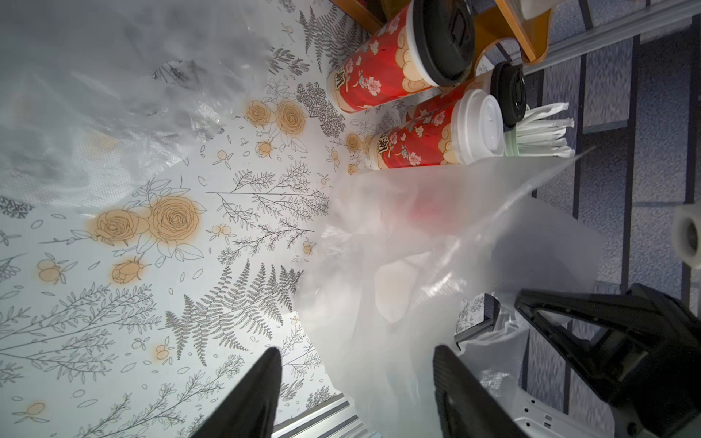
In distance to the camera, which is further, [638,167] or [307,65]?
[638,167]

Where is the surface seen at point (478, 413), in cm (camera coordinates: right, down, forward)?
(3.2, 4.7, 6.3)

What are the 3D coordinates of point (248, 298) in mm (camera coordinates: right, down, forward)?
(-124, 90, 292)

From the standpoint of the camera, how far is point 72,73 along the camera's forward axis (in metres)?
0.198

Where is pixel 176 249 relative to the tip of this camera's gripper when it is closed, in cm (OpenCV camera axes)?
(-17.7, -2.1, 15.0)

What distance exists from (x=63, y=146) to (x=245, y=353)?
24.8cm

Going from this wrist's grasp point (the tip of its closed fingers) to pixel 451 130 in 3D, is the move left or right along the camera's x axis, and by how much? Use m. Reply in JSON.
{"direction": "right", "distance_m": 0.113}

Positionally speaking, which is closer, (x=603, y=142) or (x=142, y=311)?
(x=142, y=311)

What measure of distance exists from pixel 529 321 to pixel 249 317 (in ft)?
0.932

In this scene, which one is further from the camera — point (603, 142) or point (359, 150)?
point (603, 142)

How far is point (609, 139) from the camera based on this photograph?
59.4cm

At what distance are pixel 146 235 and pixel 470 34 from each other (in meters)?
0.366

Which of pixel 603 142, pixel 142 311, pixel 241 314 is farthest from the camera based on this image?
pixel 603 142

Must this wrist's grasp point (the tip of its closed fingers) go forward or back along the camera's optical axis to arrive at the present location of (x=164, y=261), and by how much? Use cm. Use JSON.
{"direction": "forward", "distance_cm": 14.4}

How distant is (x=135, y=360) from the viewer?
22.7cm

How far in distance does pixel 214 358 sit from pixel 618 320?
0.358 m

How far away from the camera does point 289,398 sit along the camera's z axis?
1.081 ft

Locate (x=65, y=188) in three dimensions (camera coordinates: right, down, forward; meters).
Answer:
(-0.231, -0.022, 0.197)

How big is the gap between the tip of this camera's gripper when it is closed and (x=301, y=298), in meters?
0.254

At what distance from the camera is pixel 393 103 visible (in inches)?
17.66

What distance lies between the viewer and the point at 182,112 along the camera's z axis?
245 mm

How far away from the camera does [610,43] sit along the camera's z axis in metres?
0.598

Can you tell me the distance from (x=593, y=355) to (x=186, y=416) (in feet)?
1.220

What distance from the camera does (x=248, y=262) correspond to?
291 mm

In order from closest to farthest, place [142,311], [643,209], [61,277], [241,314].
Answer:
1. [61,277]
2. [142,311]
3. [241,314]
4. [643,209]

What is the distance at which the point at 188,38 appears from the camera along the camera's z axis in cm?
24.6

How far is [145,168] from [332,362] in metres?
0.284
